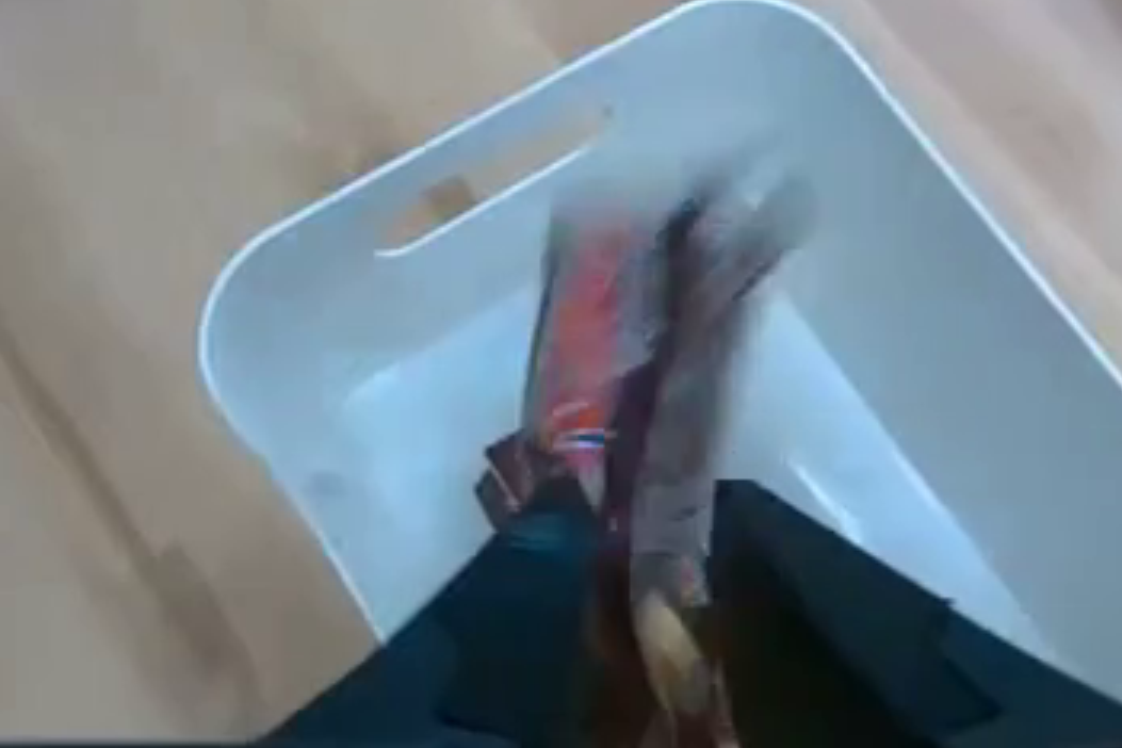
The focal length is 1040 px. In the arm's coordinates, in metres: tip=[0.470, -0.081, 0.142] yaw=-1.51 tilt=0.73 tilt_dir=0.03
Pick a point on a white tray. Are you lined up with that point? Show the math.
White tray: at (340, 318)
Going straight down, the gripper lands at: (601, 662)
Offset right in the picture ≈ -0.057 m
Offset up in the picture ≈ 0.066 m
Picture right, in the arm's axes = (cos(yaw), sin(yaw)) = (cos(-1.51), sin(-1.51)) = (0.061, -0.998)
Picture up, in the arm's axes = (-sin(yaw), cos(yaw)) = (0.998, 0.061)
Move = offset right × picture right + offset up × picture up = -0.057 × (0.061, -0.998) + 0.066 × (0.998, 0.061) = (0.062, 0.061) m
Target = tip + move = (0.470, -0.081) + (0.062, 0.061) = (0.532, -0.020) m
Length of the move = √(0.062² + 0.061²) = 0.087 m
Lined up (within 0.02 m)? 0.087 ≥ 0.02, so no
